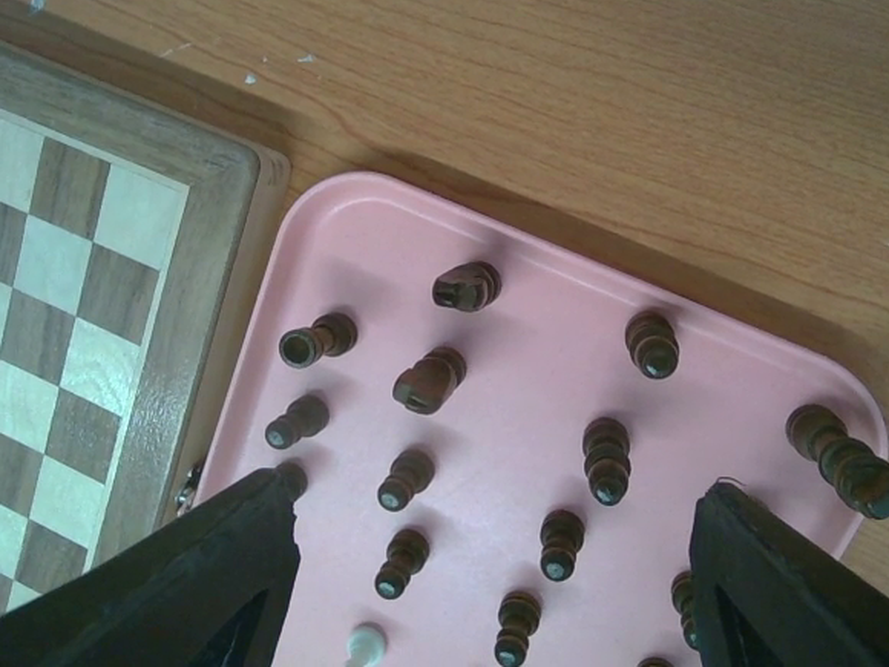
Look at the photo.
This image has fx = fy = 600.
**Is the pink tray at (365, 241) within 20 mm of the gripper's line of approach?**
no

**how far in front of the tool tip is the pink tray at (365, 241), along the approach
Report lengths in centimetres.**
approx. 13.9 cm

